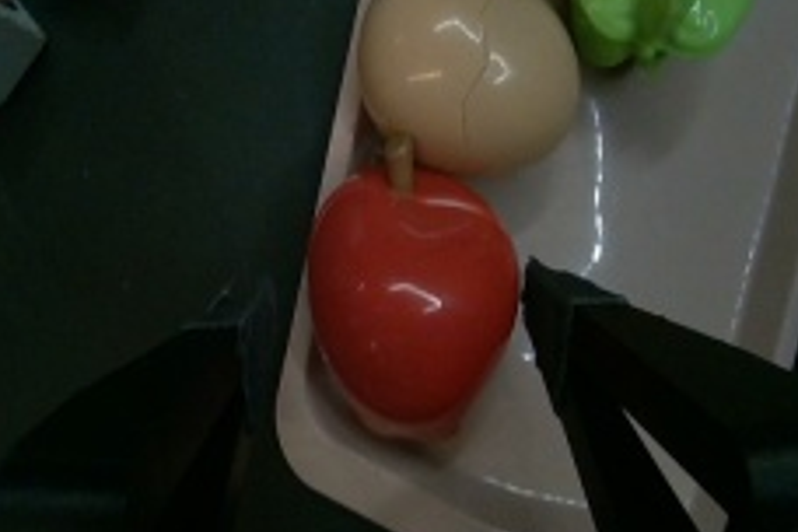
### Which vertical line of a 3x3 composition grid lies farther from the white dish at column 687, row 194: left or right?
left

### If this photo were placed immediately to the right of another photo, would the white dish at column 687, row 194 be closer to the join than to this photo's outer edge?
no

